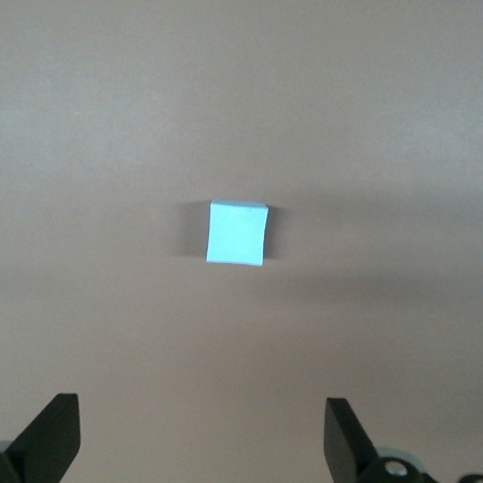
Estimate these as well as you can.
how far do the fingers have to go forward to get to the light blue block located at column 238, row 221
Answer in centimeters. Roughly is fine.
27 centimeters

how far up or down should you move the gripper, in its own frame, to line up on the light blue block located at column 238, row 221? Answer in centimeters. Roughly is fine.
up by 8 centimeters

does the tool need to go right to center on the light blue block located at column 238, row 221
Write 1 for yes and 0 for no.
1

